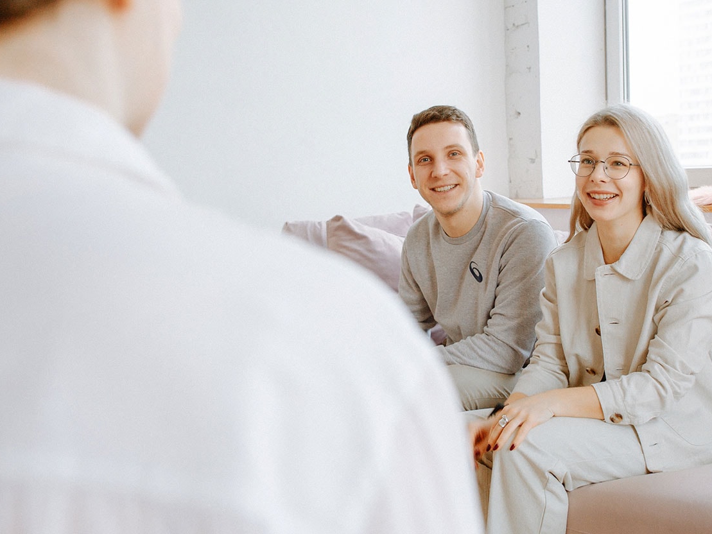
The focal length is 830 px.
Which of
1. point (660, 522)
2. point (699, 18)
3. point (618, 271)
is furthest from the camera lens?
point (699, 18)

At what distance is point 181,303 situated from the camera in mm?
274

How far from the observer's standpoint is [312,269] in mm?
295

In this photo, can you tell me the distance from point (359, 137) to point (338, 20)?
53 cm

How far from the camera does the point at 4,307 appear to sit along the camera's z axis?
0.91ft

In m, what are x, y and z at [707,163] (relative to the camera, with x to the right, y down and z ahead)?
(1.72, -0.51, 3.97)

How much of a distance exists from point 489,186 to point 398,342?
164 inches

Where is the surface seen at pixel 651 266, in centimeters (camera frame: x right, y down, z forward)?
(65, 0, 178)

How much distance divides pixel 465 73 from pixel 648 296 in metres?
2.71

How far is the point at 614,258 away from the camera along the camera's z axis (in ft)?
6.15

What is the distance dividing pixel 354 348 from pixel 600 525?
146 centimetres

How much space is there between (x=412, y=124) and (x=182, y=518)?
2.34m

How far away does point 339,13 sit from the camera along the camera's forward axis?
380 centimetres

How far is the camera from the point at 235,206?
3.56m

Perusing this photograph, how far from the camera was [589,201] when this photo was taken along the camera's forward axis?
1.87 metres

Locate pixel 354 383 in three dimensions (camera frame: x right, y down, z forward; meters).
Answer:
(0.00, 0.04, 0.28)

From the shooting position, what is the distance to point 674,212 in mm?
1813

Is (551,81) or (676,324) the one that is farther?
(551,81)

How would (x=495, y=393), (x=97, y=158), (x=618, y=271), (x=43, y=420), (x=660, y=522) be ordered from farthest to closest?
1. (x=495, y=393)
2. (x=618, y=271)
3. (x=660, y=522)
4. (x=97, y=158)
5. (x=43, y=420)

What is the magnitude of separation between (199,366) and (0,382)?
0.06m

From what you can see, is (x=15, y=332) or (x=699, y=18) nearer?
(x=15, y=332)

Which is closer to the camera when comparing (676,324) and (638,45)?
(676,324)

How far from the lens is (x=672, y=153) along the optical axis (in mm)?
1837
